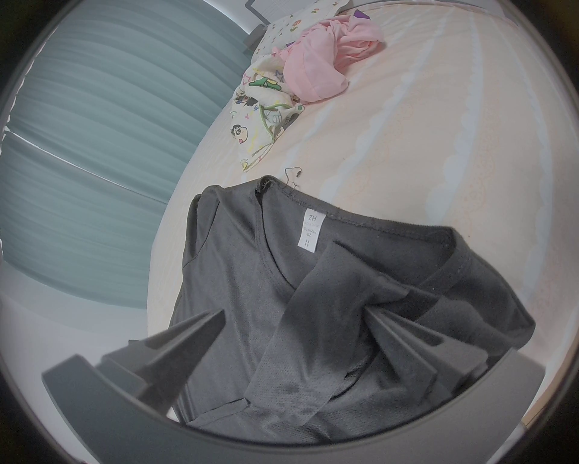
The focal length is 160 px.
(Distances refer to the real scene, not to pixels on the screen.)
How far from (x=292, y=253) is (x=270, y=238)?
3.2 cm

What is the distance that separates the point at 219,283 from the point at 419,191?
8.94 inches

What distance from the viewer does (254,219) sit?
0.570 feet

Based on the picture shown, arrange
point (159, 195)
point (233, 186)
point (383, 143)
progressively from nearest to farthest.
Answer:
1. point (383, 143)
2. point (233, 186)
3. point (159, 195)

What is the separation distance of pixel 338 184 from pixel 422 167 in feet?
0.217

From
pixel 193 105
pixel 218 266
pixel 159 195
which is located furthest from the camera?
pixel 159 195

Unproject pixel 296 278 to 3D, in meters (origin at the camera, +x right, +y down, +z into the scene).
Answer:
(0.006, 0.036, 0.119)

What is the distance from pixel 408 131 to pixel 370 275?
0.394ft

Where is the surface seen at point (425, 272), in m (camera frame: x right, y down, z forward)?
(0.075, 0.022, 0.068)

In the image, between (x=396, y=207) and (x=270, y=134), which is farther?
(x=270, y=134)

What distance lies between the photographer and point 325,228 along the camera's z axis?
4.62 inches

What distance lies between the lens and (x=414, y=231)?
8.0 cm

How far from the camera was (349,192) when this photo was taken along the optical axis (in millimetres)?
118

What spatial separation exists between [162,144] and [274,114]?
1.478m

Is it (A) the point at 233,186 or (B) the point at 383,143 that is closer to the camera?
(B) the point at 383,143

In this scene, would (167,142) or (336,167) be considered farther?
(167,142)

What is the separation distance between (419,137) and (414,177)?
0.129ft

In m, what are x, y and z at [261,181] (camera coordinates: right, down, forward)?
(-0.030, -0.056, 0.167)

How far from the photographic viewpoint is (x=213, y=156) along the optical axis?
0.425 m

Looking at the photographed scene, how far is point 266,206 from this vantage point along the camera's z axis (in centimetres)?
16.6

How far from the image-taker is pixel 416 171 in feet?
0.287

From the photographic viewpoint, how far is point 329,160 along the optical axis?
0.140 meters

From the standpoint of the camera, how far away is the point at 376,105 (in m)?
0.121
